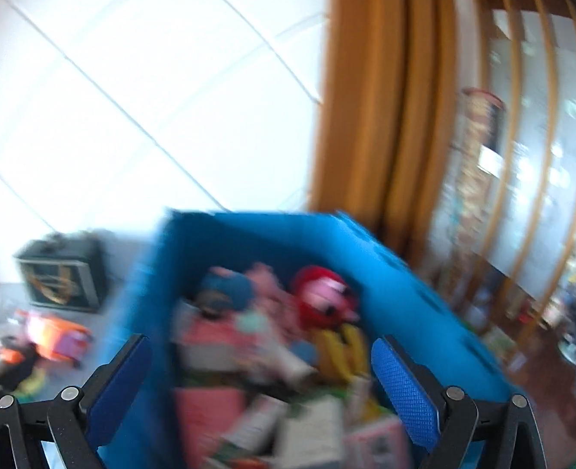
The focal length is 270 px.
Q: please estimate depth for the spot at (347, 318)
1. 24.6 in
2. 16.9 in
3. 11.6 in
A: 2. 16.9 in
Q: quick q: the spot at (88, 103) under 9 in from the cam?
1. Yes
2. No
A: 2. No
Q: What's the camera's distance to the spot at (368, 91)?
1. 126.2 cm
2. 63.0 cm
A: 2. 63.0 cm
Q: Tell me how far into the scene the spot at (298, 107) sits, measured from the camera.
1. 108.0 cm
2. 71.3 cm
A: 2. 71.3 cm
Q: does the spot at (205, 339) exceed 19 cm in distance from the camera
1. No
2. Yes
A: 2. Yes
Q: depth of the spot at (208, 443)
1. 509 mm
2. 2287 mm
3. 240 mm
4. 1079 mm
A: 3. 240 mm
